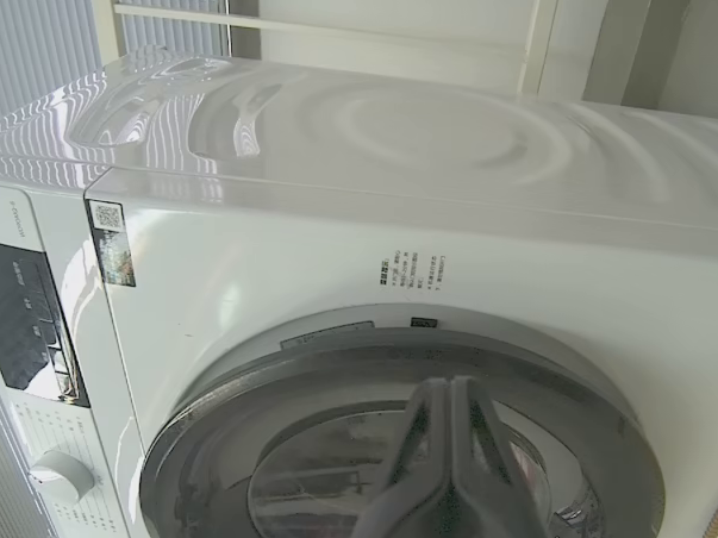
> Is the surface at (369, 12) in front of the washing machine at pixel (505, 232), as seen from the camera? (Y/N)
N
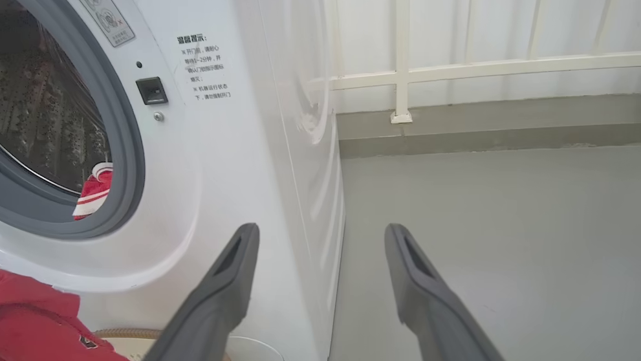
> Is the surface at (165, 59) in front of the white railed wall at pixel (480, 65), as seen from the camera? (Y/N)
Y
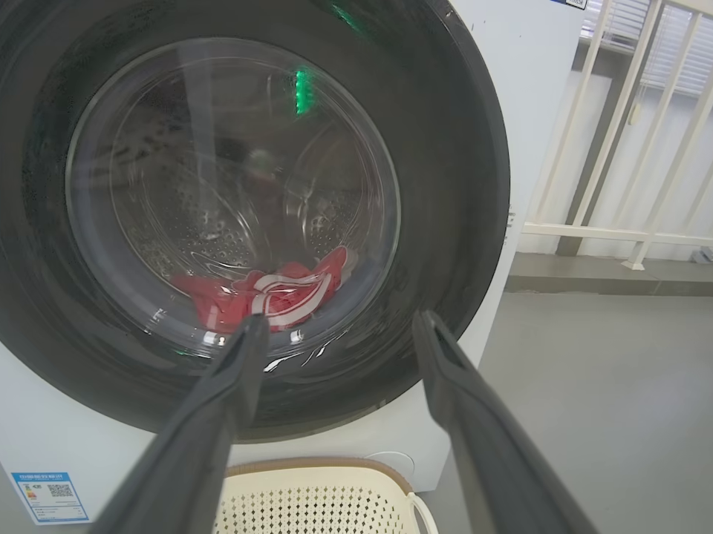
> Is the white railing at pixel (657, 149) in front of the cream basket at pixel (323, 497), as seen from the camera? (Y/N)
N
